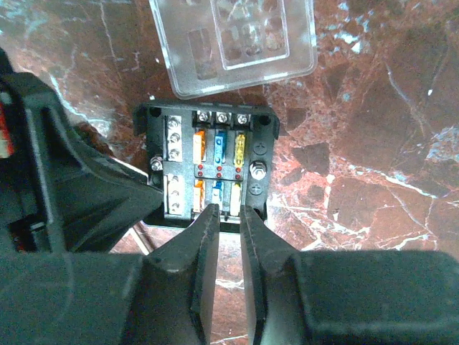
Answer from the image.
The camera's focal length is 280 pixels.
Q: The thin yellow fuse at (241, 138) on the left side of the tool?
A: nope
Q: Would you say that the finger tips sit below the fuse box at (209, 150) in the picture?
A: yep
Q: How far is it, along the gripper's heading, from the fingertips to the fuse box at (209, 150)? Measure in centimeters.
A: around 4.6 centimeters
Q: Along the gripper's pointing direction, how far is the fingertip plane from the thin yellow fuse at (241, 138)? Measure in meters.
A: around 0.047 meters
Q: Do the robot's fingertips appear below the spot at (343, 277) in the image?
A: nope
